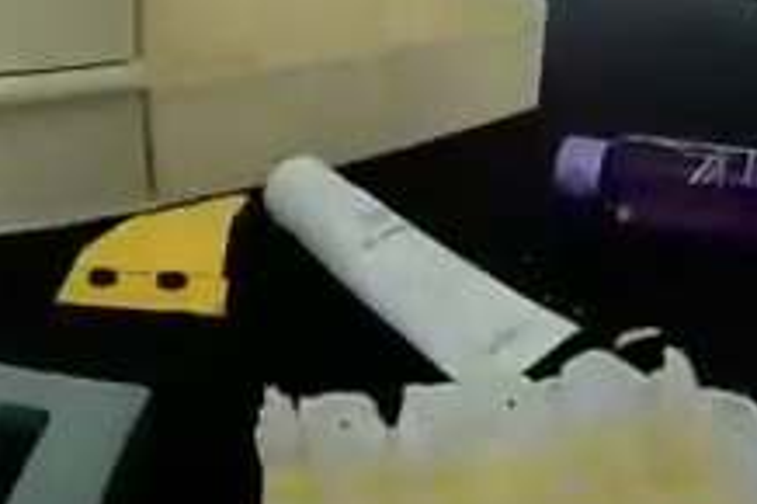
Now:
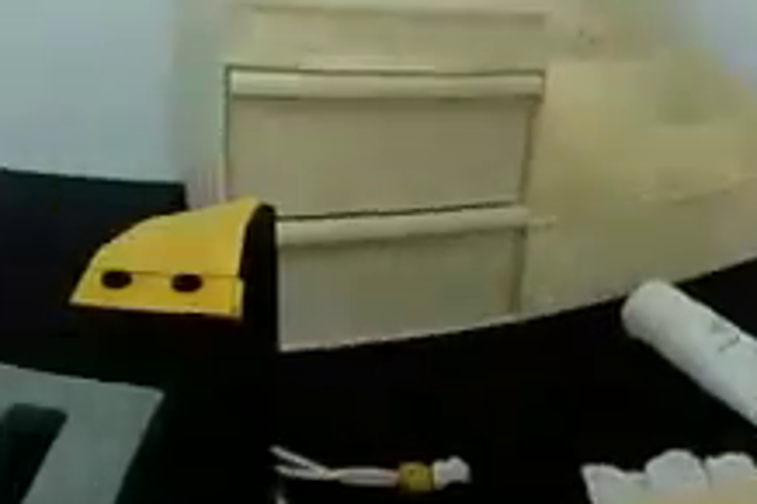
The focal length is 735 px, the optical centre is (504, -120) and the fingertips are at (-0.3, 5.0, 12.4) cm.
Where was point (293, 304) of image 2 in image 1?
out of view
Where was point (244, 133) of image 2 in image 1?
out of view
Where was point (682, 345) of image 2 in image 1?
[326, 236]
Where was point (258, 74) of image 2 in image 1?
out of view
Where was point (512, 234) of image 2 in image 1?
[130, 102]
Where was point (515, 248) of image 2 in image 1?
[140, 121]
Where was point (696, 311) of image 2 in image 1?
[351, 195]
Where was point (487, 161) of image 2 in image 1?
[93, 10]
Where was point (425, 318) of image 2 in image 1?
[28, 207]
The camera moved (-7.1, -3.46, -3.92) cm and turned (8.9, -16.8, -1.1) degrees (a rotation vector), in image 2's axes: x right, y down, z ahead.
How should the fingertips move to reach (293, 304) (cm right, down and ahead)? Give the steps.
Match in image 1: out of view, so can't triangulate
Depth ~ 24.4 cm
Right of the camera ~ -8.2 cm
Down from the camera ~ 16.5 cm
Offset = (right, down, depth) - fingertips = (-8.2, 16.5, 24.4) - (-0.3, 5.0, 12.4) = (-7.9, 11.5, 12.0) cm
Would closing now pinch that exact spot? no
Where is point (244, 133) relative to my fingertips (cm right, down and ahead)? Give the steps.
Match in image 1: out of view, so can't triangulate
Depth ~ 24.1 cm
Right of the camera ~ -9.3 cm
Down from the camera ~ 9.1 cm
Offset = (right, down, depth) - fingertips = (-9.3, 9.1, 24.1) - (-0.3, 5.0, 12.4) = (-9.0, 4.1, 11.7) cm
Would closing now pinch that exact spot? no
